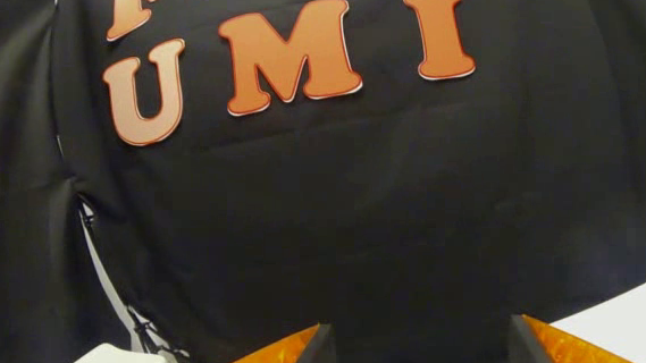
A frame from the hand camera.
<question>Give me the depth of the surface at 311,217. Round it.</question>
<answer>Relative to the camera, the surface at 311,217 sits at a depth of 111 centimetres.</answer>
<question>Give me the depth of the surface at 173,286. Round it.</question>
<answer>Relative to the camera, the surface at 173,286 sits at a depth of 134 centimetres.</answer>
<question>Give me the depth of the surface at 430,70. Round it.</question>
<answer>Relative to the camera, the surface at 430,70 sits at a depth of 99 centimetres.</answer>
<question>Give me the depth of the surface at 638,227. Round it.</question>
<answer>Relative to the camera, the surface at 638,227 sits at a depth of 92 centimetres.</answer>
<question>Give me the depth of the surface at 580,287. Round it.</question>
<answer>Relative to the camera, the surface at 580,287 sits at a depth of 102 centimetres.</answer>
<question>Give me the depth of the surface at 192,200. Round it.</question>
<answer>Relative to the camera, the surface at 192,200 sits at a depth of 117 centimetres.</answer>
